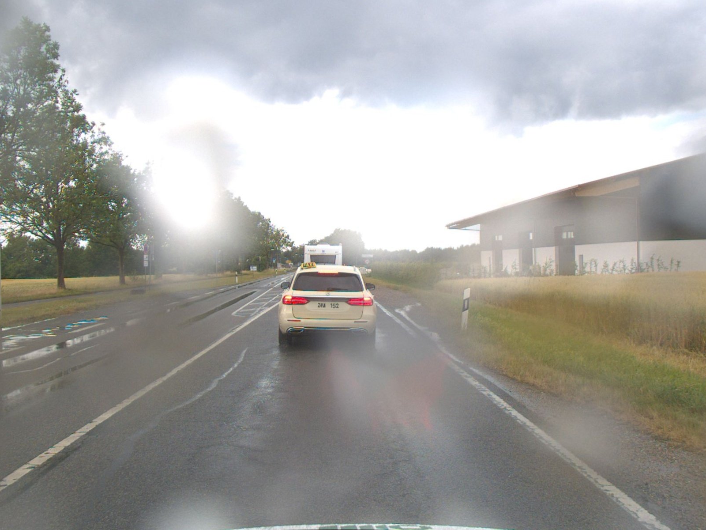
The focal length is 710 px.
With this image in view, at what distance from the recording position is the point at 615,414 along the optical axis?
284 inches

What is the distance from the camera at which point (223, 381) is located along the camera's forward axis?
9151 mm

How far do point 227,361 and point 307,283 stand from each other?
7.34 ft

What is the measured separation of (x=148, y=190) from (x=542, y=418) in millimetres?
61915

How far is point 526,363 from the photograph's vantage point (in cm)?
1009

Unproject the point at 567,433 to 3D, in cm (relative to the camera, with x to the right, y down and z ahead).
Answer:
(190, 143, 639)

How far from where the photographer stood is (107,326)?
1903cm

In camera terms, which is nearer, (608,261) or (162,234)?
(608,261)

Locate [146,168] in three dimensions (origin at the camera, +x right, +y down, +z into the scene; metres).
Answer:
(-18.06, -8.02, 61.91)

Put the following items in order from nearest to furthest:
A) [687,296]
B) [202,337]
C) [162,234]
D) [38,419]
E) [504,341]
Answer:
[38,419], [504,341], [202,337], [687,296], [162,234]

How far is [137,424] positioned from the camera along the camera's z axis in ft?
21.8

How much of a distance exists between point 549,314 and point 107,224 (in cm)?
3642

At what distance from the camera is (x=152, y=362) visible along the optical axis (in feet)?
36.9

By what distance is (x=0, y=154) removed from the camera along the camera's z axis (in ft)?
116

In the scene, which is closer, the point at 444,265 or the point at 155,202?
the point at 444,265

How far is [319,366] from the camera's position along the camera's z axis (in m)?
10.5

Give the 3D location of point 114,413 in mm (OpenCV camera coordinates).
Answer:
(-2426, 1434, 7205)

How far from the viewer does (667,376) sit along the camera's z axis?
8316mm

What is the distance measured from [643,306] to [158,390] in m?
11.9

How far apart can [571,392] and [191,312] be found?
1670 cm

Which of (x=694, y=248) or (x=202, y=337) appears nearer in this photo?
(x=202, y=337)

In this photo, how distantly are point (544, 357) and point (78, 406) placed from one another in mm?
6370

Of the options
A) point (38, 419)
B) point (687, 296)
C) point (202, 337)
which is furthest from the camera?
point (687, 296)
